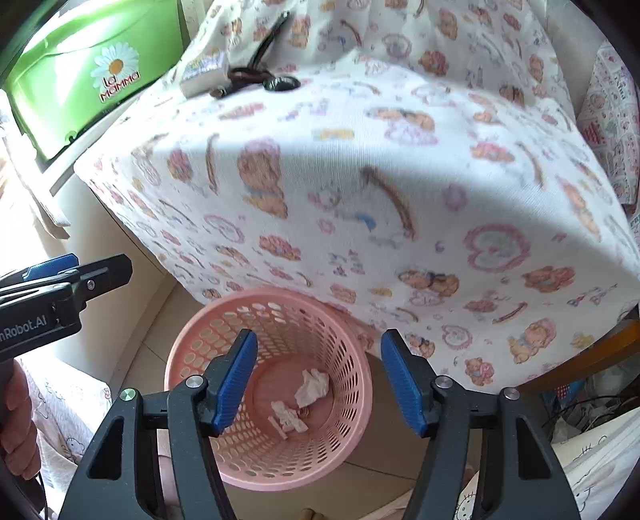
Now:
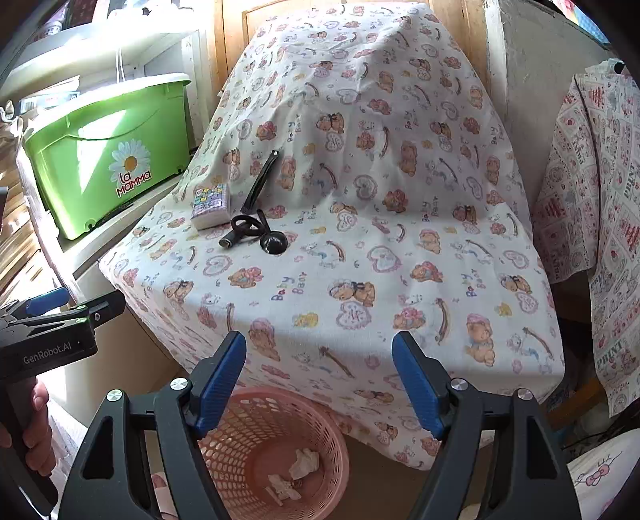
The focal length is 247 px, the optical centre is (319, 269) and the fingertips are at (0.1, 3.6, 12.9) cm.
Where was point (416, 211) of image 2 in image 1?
[458, 78]
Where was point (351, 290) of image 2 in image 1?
[397, 112]
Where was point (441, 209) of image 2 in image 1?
[486, 82]
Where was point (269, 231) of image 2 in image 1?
[276, 77]
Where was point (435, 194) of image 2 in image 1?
[479, 64]
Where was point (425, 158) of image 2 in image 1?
[466, 28]
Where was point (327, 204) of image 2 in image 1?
[350, 57]
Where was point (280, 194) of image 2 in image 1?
[291, 53]
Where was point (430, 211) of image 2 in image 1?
[475, 81]
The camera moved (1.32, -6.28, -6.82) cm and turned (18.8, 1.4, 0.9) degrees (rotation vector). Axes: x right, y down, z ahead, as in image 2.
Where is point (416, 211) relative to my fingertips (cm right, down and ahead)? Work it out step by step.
In image 1: (458, 78)
Lens distortion: too large to triangulate
Depth by eye ≈ 29.5 cm
Right of the camera ≈ 12.5 cm
Down from the camera ≈ -7.6 cm
Offset = (right, down, depth) − fingertips = (12.5, -7.6, 29.5) − (0.1, 3.6, 12.9) = (12.4, -11.2, 16.6) cm
Would the fingertips close on that exact spot? no
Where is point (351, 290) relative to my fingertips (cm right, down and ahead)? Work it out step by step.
In image 1: (397, 112)
Lens distortion: too large to triangulate
Depth by eye ≈ 20.2 cm
Right of the camera = (x − centre x) × depth ÷ focal length = (351 − 319) × 20.2 ÷ 247 = 2.6 cm
Down from the camera = (y − centre y) × depth ÷ focal length = (290 − 269) × 20.2 ÷ 247 = 1.7 cm
Offset = (right, down, depth) − fingertips = (2.6, 1.7, 20.2) − (0.1, 3.6, 12.9) = (2.5, -1.9, 7.3) cm
Would the fingertips close on that exact spot? no
